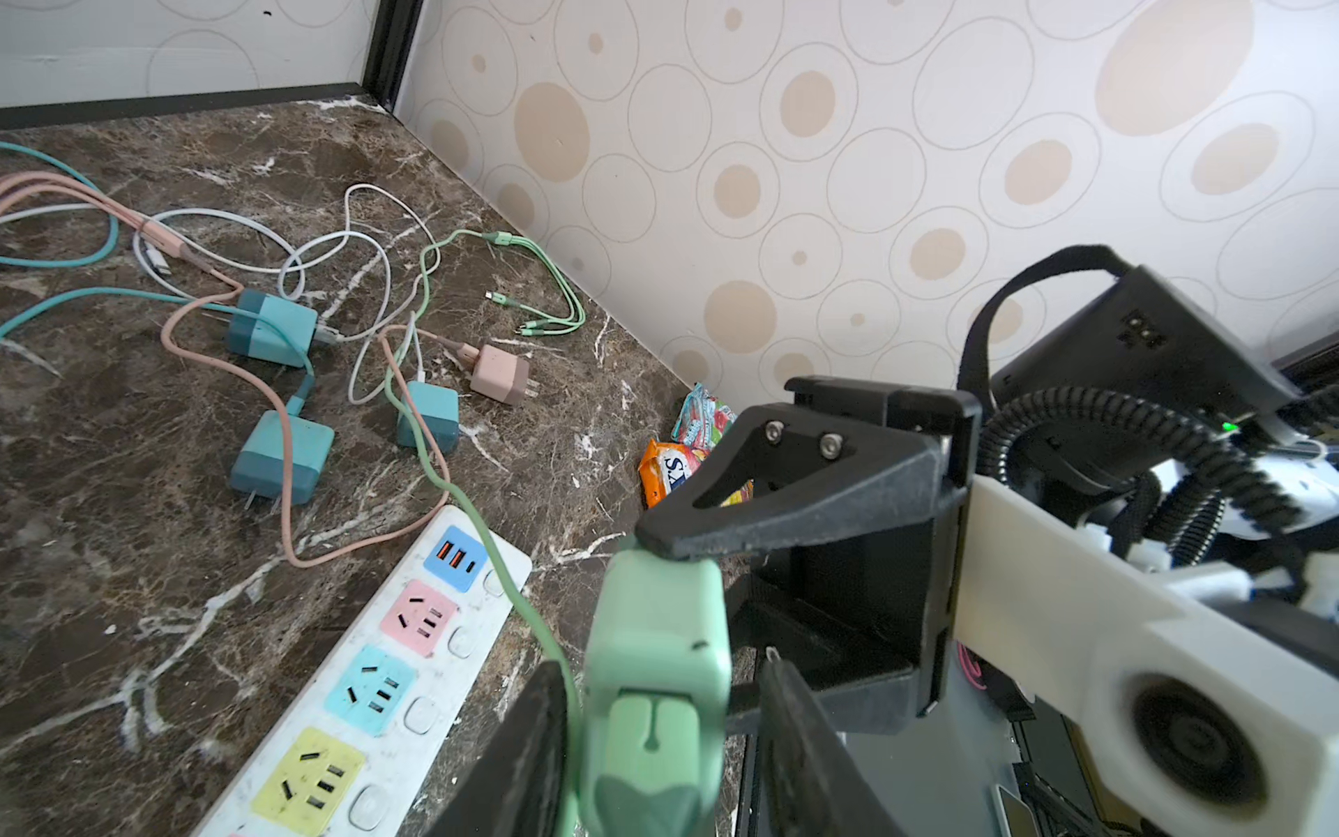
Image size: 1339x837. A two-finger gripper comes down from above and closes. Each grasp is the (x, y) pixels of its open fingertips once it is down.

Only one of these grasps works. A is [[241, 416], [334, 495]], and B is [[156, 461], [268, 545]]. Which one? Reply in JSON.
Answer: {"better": "A", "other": "finger_hits_object"}

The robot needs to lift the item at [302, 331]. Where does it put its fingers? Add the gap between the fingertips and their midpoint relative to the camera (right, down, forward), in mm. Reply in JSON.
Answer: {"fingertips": [[229, 430], [326, 409]], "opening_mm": 55, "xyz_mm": [-263, 0, 321]}

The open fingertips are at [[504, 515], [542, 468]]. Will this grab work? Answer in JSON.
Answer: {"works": false, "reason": "misses"}

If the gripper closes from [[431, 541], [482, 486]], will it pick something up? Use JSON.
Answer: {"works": true}

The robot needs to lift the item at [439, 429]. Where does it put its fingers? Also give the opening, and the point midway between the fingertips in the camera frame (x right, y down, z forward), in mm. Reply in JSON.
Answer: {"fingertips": [[407, 478], [460, 467]], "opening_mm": 40, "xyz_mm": [-180, 39, 368]}

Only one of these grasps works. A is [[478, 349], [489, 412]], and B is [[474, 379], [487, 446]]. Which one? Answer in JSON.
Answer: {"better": "A", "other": "finger_hits_object"}

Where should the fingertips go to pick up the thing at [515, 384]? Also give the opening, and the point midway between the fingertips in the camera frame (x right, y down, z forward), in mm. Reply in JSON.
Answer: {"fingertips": [[446, 378], [538, 400]], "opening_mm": 87, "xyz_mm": [-159, -26, 443]}

